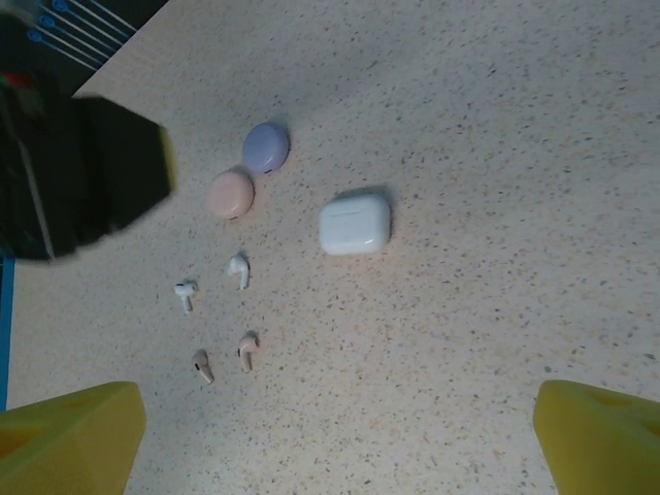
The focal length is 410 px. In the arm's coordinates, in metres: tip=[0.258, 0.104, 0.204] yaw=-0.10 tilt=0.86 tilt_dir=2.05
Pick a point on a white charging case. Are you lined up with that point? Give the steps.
White charging case: at (354, 224)
Spot straight below the gripper: (505, 365)
Error right in the picture ≈ -0.093 m
Error up in the picture ≈ 0.102 m
Picture right, in the arm's axes = (cos(yaw), sin(yaw)) = (cos(-0.10), sin(-0.10)) = (0.995, -0.100)
Picture up, in the arm's axes = (-sin(yaw), cos(yaw)) = (0.100, 0.995)
Move = error right · picture right + error up · picture up = -0.093 · (0.995, -0.100) + 0.102 · (0.100, 0.995) = (-0.082, 0.111) m
Goal = tip + move = (0.258, 0.104) + (-0.082, 0.111) = (0.176, 0.215) m
Distance to move = √((-0.082)² + 0.111²) = 0.138 m
Lined up (within 0.02 m)? 0.138 ≥ 0.02, so no
